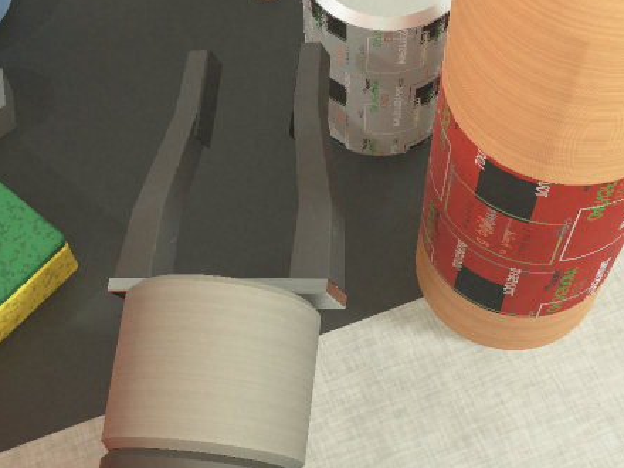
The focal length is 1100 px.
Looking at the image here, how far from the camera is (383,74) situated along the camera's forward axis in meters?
0.49

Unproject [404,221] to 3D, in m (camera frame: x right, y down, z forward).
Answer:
(0.045, -0.006, 0.536)

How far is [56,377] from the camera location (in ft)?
1.65

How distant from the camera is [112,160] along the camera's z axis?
55.6 centimetres

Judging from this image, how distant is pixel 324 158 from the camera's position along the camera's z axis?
0.43m

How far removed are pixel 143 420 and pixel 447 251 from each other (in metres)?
0.14

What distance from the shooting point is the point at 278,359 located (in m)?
0.40

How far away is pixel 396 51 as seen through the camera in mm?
471

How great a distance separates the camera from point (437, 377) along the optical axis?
0.50 metres

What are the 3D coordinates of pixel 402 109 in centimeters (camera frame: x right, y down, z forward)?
(4.2, -5.8, 51.3)

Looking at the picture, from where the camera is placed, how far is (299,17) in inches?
23.38

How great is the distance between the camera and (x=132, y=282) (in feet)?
1.44

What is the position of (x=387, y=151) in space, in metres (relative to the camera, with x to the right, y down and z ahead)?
(0.038, -0.041, 0.544)
